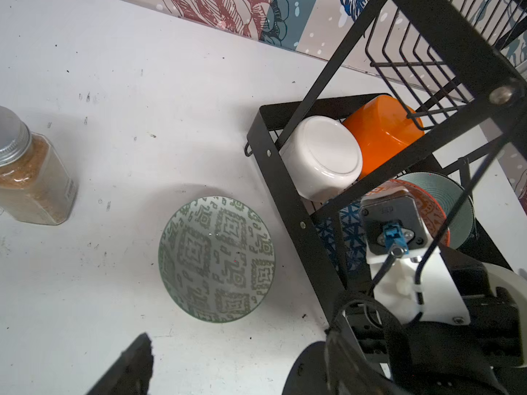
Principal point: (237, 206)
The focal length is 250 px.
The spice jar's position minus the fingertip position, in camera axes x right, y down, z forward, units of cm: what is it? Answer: [-16.6, -7.6, 8.7]
